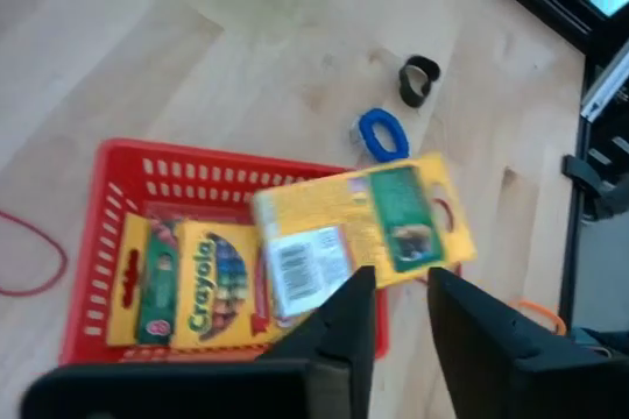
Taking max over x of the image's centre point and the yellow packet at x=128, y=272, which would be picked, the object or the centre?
the centre
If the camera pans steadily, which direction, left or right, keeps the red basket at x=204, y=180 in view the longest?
left
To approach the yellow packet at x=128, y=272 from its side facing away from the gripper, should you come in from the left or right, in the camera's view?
left
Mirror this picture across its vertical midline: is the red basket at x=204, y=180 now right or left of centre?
right
